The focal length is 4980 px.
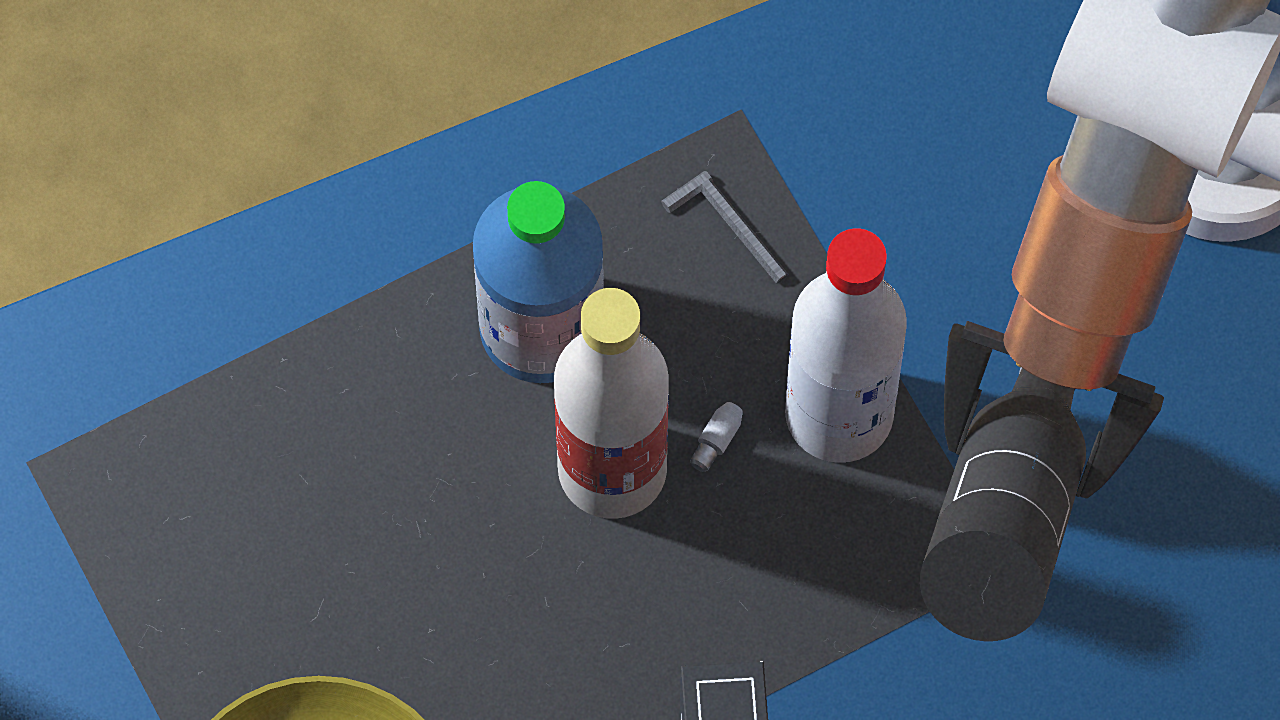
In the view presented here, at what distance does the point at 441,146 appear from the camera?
2.801 meters

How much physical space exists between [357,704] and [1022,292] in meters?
0.488

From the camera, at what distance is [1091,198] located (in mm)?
2340

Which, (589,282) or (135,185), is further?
(135,185)

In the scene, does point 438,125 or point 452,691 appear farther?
point 438,125

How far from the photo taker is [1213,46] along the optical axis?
2.289m

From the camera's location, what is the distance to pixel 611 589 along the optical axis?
2.709 meters

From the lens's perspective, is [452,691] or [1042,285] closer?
[1042,285]

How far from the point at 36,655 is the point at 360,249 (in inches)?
11.48

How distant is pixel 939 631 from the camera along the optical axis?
2701 mm

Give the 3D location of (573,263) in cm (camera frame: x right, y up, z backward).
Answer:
(-3.5, 5.1, -263.2)

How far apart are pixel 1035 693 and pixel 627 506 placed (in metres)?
0.243

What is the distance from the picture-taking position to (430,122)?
367.1 centimetres

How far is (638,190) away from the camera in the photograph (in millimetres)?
2791

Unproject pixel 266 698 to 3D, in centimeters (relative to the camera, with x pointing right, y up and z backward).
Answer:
(-19.9, -18.0, -265.5)

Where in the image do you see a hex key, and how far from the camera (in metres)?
(730, 218), 2.777 metres

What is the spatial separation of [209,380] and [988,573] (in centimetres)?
57.9

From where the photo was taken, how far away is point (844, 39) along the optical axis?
282.4 cm
